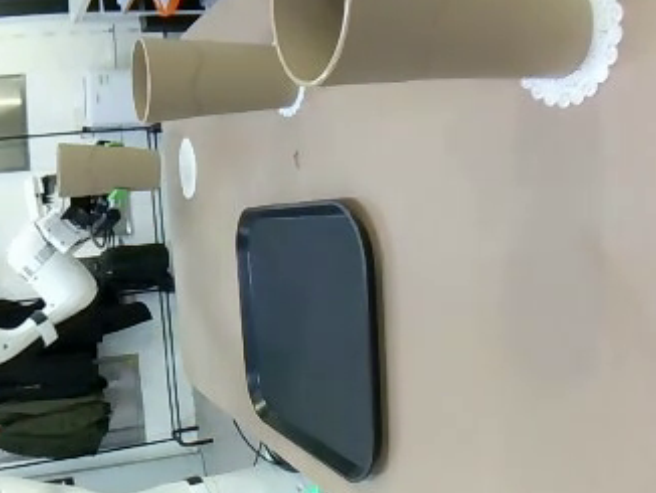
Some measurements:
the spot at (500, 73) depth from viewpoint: 37.5 centimetres
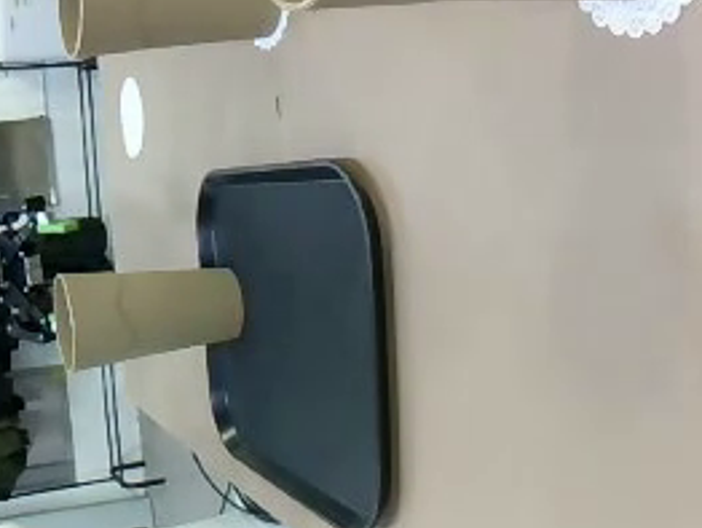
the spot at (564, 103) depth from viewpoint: 45.6 centimetres
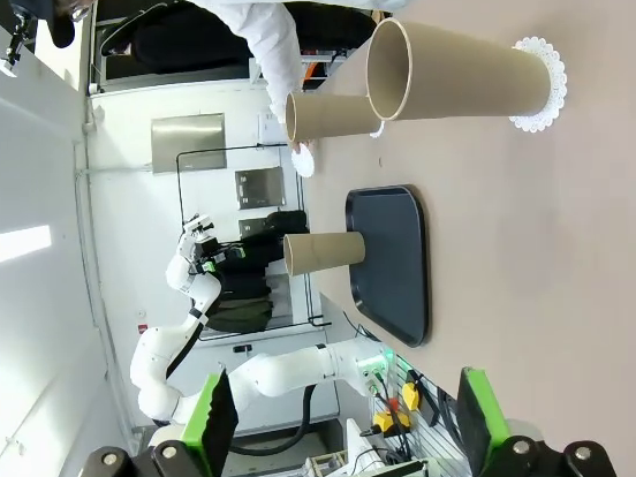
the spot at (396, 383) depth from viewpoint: 108.2 centimetres
